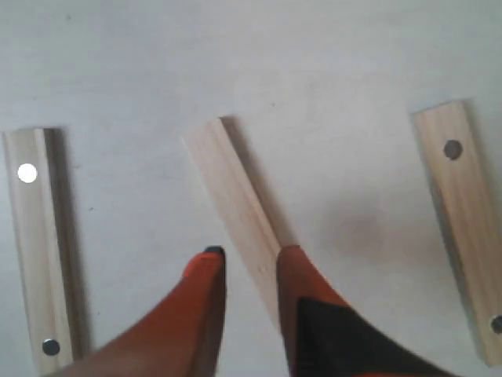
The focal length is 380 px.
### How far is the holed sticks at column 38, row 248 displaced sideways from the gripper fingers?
left: 8.6 cm

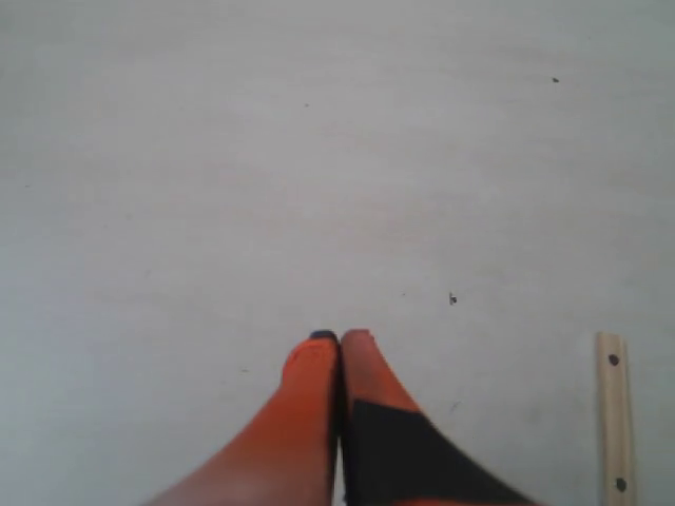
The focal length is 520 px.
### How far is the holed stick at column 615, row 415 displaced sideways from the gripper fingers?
right: 17.5 cm

